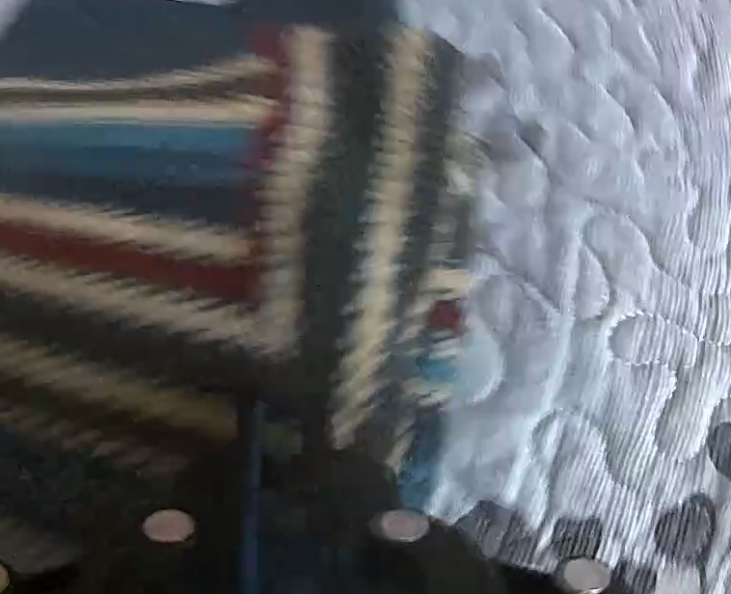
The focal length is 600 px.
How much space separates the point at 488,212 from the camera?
180mm

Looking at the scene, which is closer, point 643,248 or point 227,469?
point 227,469

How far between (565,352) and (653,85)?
0.102 m

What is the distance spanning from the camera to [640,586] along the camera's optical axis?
13.2 centimetres

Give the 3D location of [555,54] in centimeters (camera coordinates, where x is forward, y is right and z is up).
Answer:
(19.6, 7.1, 8.6)

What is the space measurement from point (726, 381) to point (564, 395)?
0.049 meters

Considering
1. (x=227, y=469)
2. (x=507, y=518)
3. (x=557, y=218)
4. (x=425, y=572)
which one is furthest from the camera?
(x=557, y=218)

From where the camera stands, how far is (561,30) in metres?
0.200

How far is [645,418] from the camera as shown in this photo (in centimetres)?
14.8

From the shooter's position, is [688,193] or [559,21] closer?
[688,193]

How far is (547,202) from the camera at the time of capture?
177mm

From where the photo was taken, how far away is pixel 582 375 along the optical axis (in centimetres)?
15.6

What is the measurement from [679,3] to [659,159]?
80 mm

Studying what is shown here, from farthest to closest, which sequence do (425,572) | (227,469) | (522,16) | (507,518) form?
(522,16) > (507,518) > (227,469) > (425,572)

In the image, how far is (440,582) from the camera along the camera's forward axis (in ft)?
0.240

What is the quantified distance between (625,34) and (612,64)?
0.68 inches

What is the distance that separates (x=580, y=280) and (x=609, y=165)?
4.1 cm

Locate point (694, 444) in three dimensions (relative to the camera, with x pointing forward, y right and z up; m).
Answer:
(0.142, 0.091, -0.040)

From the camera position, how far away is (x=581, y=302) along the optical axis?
6.44 inches

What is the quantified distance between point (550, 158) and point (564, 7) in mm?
73

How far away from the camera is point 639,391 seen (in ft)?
0.495

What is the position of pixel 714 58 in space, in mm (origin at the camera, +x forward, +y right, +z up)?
(180, 132, 84)
